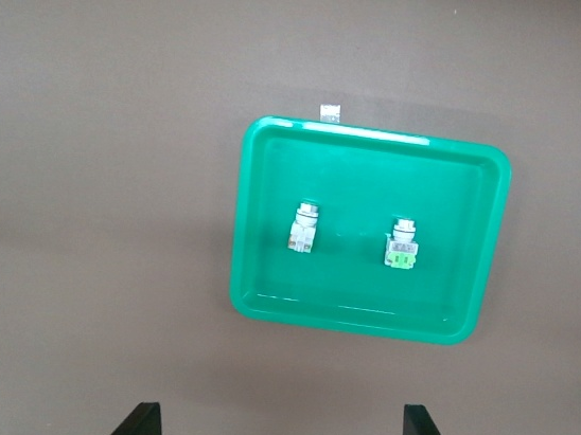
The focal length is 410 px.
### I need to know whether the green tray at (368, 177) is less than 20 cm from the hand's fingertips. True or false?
False

